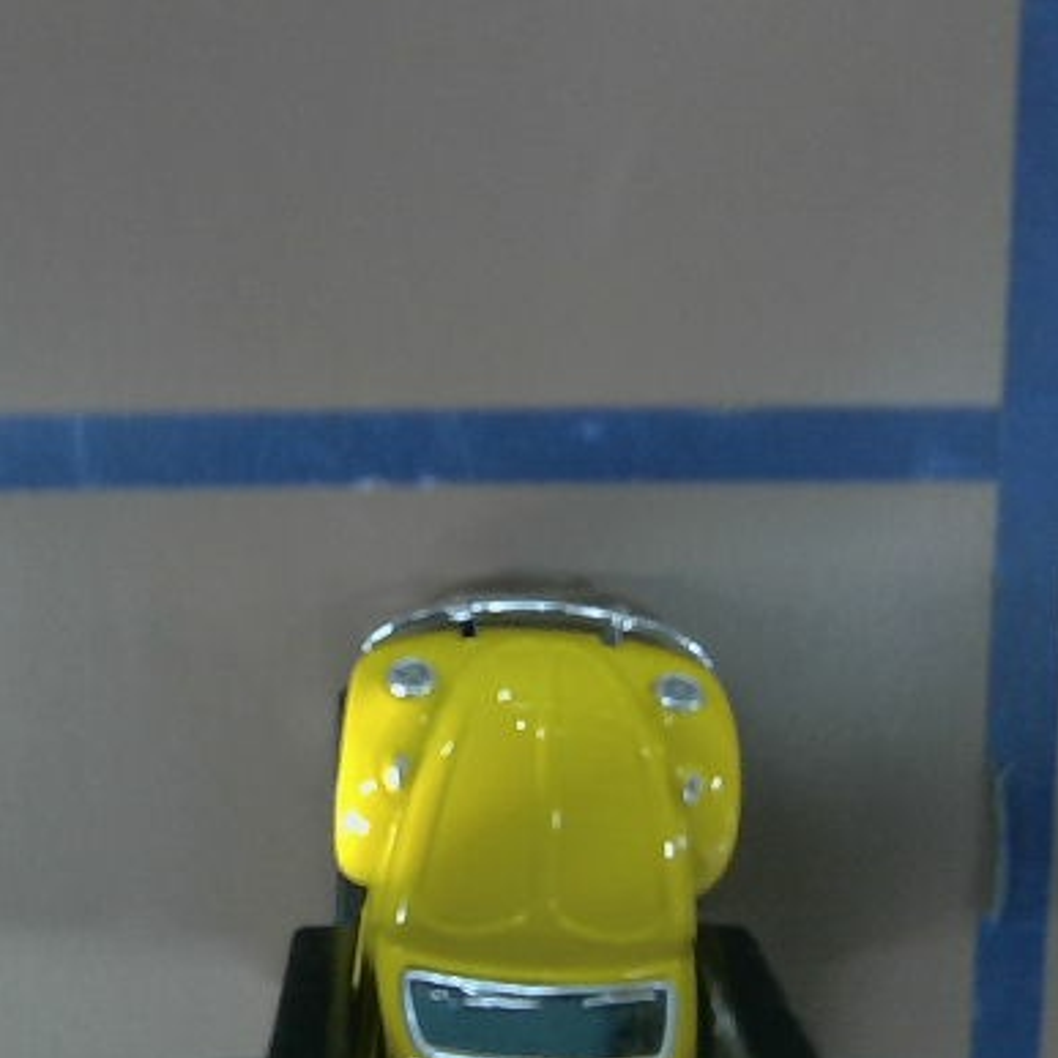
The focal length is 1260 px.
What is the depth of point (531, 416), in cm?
16.5
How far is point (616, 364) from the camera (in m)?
0.165
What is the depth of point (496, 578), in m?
0.168
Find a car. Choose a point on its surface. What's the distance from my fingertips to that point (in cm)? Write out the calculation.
Where the fingertips would meet: at (518, 1002), depth ≈ 16.0 cm
Car: at (537, 788), depth ≈ 14.1 cm
Ahead = object depth - fingertip depth = 14.1 - 16.0 = -1.9 cm
Right of the fingertips ≈ 0.1 cm
Down from the fingertips ≈ -3.1 cm
Straight-line distance = √(ahead² + right² + down²) = √((-1.9)² + 0.1² + (-3.1)²) = 3.6 cm
